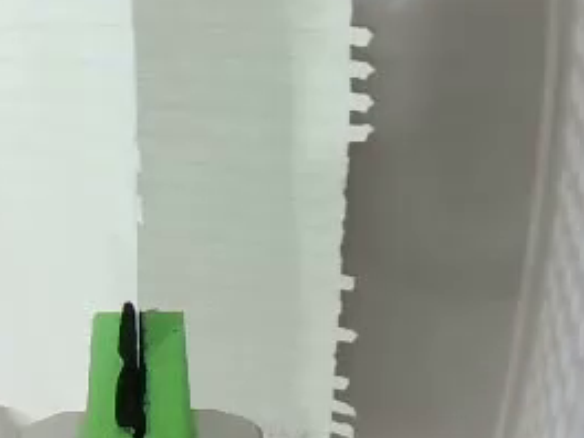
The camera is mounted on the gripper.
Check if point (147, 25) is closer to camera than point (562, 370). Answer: Nope
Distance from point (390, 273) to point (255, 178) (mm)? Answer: 46
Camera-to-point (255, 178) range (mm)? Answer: 220
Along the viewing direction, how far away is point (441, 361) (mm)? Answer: 231
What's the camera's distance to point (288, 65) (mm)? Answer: 204
